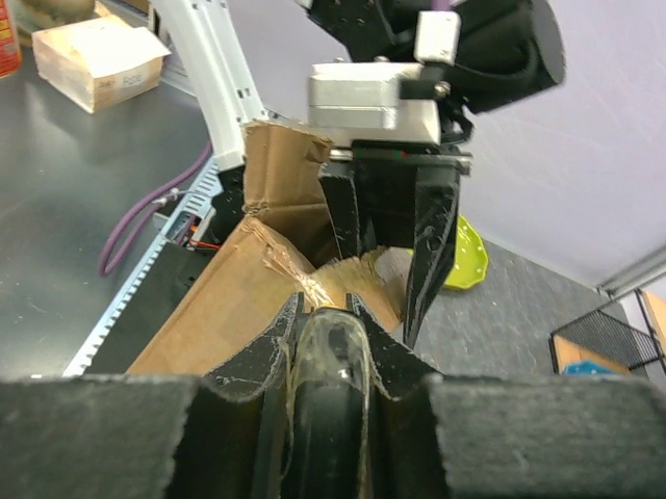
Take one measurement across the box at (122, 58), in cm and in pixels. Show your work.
Actual size ≈ 17.7 cm
Edge pixels: (41, 77), (166, 49)
Size in the image = √((166 − 41)² + (77 − 49)²) = 128 px
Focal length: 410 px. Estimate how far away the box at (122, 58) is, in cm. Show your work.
Distance = focal length × actual size ÷ size in the image = 410 × 17.7 ÷ 128 = 56.7 cm
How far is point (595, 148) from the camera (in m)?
0.686
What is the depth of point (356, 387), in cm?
7.6
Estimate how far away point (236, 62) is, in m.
0.416
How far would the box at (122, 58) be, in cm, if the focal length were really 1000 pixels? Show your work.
Distance = focal length × actual size ÷ size in the image = 1000 × 17.7 ÷ 128 = 138.3 cm
